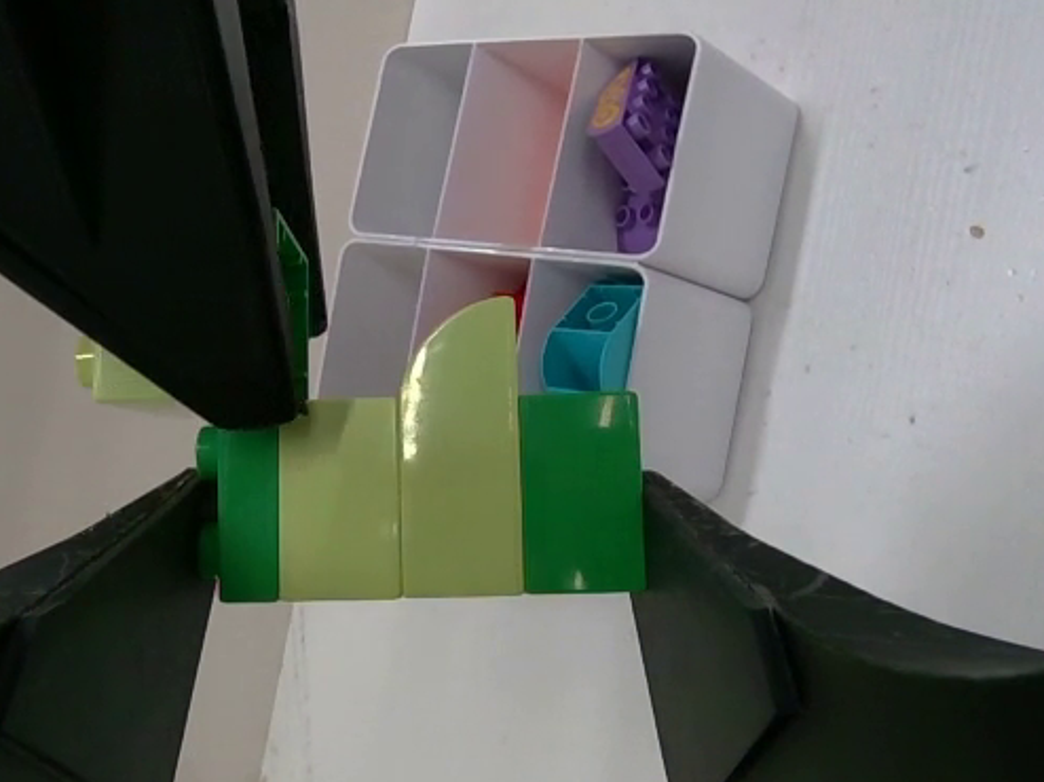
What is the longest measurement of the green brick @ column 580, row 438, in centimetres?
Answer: 3.0 cm
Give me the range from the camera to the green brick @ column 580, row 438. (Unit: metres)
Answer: 0.128 m
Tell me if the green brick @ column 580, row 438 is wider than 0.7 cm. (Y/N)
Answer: Y
